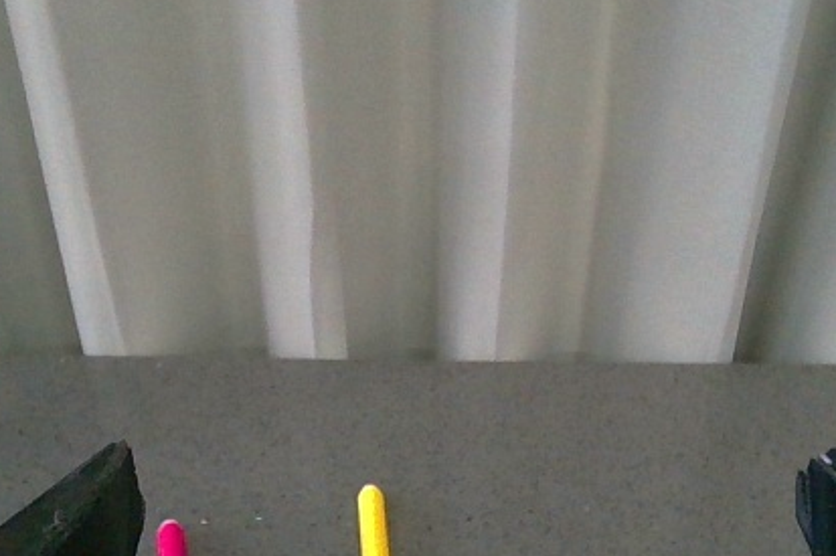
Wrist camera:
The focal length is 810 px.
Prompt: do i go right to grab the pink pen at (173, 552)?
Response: no

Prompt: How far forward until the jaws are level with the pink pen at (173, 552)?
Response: 0.248 meters

